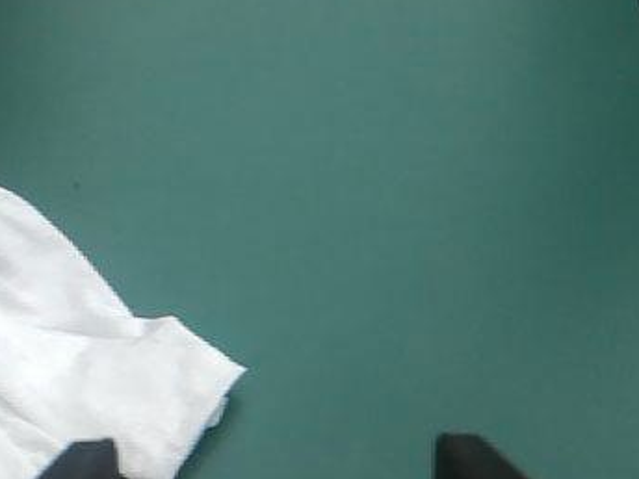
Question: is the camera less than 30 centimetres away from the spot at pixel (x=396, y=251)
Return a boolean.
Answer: false

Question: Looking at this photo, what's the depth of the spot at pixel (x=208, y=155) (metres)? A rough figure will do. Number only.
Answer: 0.49

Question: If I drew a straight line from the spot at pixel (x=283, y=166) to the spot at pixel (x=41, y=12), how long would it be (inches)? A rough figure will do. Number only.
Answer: 7

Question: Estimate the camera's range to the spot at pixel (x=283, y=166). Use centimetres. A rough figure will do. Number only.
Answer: 49

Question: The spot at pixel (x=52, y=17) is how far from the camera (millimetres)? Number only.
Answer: 531

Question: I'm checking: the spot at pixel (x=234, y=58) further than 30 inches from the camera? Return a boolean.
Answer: false

